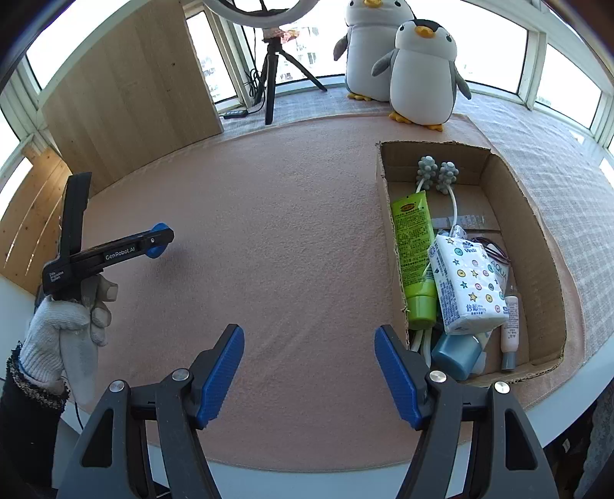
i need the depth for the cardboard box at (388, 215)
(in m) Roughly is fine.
0.20 metres
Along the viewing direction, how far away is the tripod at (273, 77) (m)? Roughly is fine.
0.36 metres
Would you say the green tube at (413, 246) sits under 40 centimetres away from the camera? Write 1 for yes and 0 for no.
1
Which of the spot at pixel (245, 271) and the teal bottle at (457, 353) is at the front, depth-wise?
The teal bottle at (457, 353)
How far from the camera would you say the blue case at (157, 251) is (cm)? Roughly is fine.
25 centimetres
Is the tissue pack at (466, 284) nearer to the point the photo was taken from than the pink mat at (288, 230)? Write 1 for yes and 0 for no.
1
